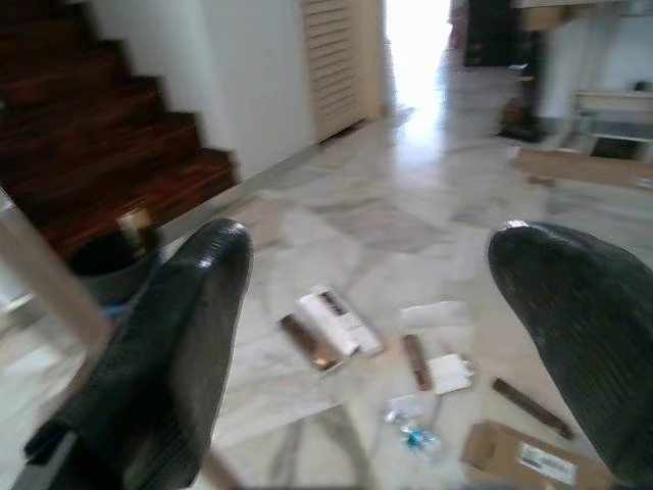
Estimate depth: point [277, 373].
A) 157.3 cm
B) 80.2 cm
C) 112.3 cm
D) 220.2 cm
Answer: C)
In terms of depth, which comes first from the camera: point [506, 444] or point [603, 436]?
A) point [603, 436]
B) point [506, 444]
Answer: A)
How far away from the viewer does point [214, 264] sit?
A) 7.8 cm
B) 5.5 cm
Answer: A)
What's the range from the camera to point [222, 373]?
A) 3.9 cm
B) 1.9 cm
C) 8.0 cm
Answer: C)
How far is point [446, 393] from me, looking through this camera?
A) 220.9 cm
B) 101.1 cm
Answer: B)
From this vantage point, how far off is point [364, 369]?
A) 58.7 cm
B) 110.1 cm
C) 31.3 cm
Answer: B)
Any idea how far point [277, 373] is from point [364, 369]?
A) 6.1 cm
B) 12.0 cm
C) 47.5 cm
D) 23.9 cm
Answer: D)
